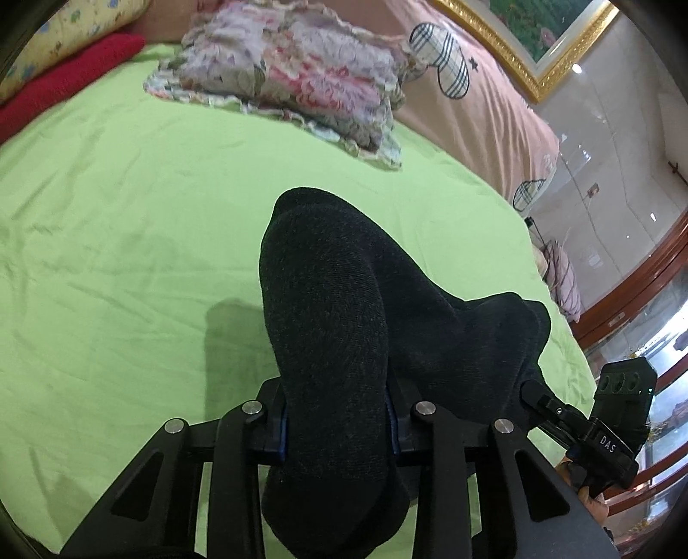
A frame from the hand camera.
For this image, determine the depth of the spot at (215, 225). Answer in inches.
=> 8.1 inches
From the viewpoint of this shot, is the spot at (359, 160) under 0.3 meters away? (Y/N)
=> N
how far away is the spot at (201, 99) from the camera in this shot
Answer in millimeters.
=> 285 millimeters
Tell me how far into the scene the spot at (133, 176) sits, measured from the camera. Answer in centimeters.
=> 17.7 centimeters
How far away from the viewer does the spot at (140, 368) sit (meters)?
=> 0.122 meters
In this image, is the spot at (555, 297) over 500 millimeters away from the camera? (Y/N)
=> Y
